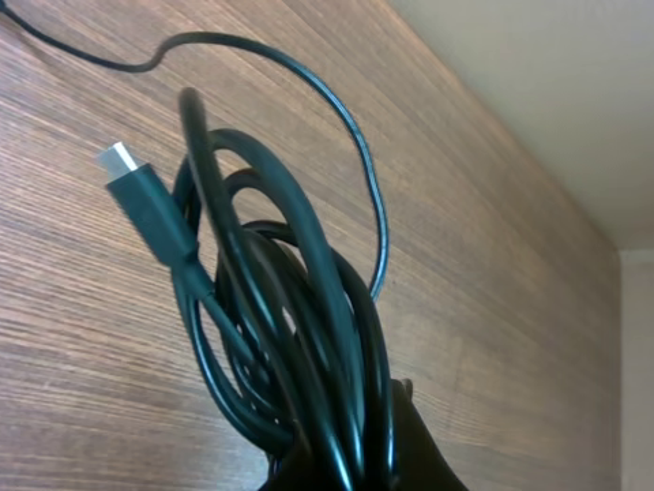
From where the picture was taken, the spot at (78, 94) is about 25.4 centimeters away.
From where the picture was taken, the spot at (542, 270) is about 57.6 centimeters away.
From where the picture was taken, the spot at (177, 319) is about 27.1 centimeters away.
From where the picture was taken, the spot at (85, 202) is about 24.9 centimeters away.
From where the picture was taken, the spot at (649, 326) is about 71.6 centimeters away.
